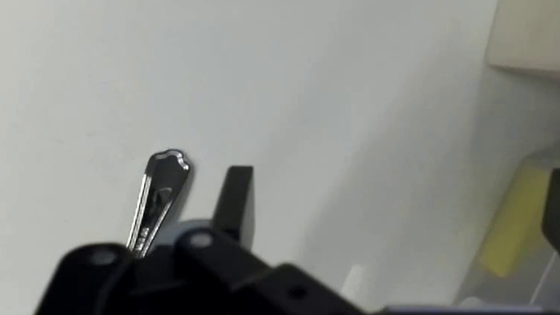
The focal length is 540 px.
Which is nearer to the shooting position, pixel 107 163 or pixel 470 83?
pixel 107 163

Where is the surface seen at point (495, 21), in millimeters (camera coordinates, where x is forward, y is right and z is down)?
(275, 112, -70)

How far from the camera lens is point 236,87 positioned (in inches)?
10.38

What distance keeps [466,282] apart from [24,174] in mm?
231

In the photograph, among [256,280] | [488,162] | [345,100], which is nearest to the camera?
[256,280]

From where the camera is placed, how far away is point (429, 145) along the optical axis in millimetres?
288

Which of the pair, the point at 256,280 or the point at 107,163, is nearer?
the point at 256,280

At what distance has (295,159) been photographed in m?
0.28

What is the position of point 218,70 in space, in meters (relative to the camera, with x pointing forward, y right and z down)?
(0.260, -0.029, -0.042)

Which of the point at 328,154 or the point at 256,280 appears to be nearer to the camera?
the point at 256,280

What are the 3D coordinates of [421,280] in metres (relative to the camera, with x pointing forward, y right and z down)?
(0.303, 0.078, 0.068)

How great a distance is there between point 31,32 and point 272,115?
0.12m

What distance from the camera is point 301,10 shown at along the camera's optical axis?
26.2 cm

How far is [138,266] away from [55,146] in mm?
161

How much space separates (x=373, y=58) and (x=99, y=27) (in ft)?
0.43

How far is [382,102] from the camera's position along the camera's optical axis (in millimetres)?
278

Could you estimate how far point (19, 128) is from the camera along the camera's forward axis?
0.25 m

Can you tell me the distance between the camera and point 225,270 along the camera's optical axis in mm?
106

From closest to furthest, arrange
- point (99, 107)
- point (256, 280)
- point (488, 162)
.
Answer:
point (256, 280) < point (99, 107) < point (488, 162)

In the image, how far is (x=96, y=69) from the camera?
0.822 ft

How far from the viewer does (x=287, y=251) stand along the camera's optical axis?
0.939 ft

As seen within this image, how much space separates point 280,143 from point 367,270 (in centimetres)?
8.5

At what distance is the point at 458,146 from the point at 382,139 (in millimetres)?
44
